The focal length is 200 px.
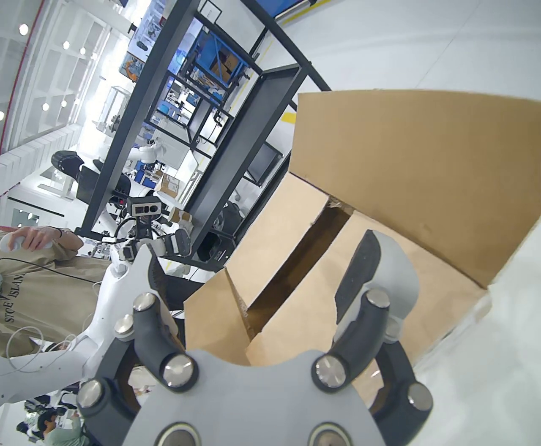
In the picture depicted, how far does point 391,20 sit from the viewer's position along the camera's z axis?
1411 mm

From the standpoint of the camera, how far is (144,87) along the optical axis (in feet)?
1.532

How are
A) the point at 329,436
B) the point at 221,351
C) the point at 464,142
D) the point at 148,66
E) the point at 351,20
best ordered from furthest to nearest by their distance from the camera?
1. the point at 351,20
2. the point at 148,66
3. the point at 221,351
4. the point at 464,142
5. the point at 329,436

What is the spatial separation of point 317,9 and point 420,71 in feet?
7.530

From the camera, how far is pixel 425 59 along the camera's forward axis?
1096 millimetres

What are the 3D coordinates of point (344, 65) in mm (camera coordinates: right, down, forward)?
(659, -1339, 1614)

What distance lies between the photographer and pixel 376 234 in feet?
0.302

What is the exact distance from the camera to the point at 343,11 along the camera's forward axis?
1961 millimetres

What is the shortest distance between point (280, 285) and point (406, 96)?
33.1cm

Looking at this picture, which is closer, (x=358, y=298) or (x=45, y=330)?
(x=358, y=298)

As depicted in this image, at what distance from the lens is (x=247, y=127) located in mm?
774

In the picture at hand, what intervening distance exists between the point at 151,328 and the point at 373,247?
90 millimetres

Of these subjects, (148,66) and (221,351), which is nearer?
(221,351)

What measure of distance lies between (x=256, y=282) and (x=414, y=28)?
1.986 m

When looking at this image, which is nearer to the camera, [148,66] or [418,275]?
[418,275]

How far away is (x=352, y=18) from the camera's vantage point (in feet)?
5.892

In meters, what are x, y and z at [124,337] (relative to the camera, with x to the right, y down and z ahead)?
(-0.051, 0.040, 0.072)

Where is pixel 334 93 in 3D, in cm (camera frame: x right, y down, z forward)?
(8.4, -16.1, 24.0)

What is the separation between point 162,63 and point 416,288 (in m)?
0.669

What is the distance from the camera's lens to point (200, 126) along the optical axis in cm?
143.0

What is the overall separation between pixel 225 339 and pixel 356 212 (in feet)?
0.867

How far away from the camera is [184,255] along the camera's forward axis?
1.385 feet

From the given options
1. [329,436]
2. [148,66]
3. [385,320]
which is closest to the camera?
[329,436]
